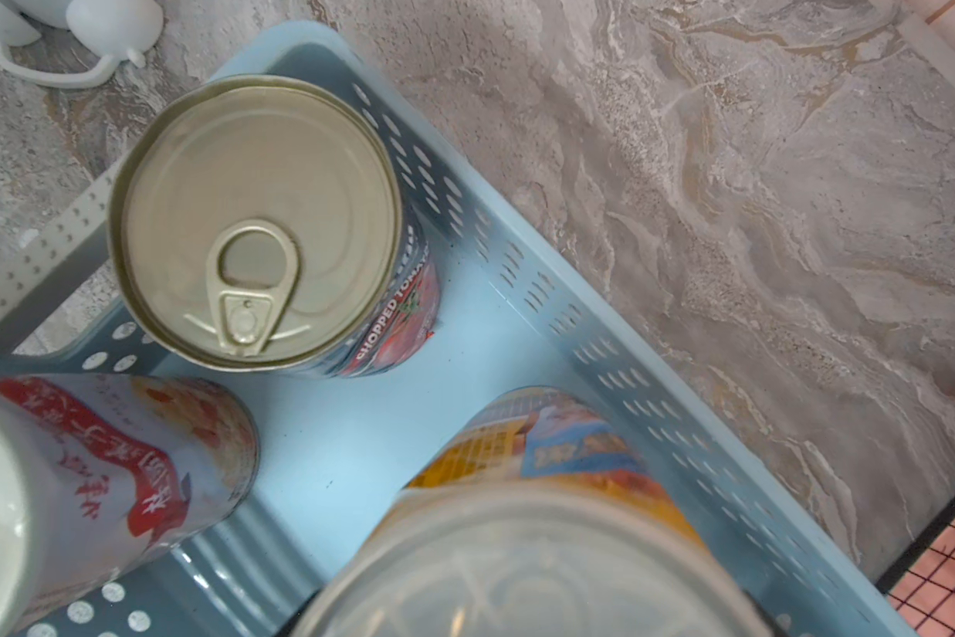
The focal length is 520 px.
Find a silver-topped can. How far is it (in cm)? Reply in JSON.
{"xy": [272, 264], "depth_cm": 13.9}
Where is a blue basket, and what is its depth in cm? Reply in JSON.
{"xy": [529, 329], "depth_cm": 24.7}
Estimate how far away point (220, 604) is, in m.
0.226
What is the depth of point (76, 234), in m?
0.162
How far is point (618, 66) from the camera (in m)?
0.268
